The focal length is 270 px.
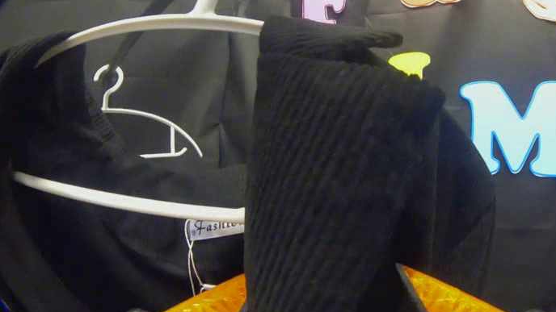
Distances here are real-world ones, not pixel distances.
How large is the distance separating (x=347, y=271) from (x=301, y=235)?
18 millimetres

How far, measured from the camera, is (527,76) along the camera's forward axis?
1.323ft

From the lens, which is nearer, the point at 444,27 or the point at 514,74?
the point at 514,74

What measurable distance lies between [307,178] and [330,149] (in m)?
0.011

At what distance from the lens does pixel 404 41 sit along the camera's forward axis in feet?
2.121

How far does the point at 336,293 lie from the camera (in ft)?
0.216

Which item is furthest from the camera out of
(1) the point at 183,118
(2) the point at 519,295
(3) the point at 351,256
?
(1) the point at 183,118

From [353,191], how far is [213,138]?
96.8cm

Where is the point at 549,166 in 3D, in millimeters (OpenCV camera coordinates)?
(660, 26, 370)

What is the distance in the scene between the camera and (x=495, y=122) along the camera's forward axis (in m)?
0.477

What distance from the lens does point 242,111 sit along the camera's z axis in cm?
95.3

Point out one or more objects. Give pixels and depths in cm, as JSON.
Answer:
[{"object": "black ribbed knit garment", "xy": [335, 187], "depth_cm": 7.1}]

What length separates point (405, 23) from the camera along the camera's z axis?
2.107ft

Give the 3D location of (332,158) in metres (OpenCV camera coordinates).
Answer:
(0.015, 0.001, 0.071)

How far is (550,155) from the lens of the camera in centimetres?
36.7

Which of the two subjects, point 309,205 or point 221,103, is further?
point 221,103

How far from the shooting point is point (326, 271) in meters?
0.068

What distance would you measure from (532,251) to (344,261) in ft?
2.479
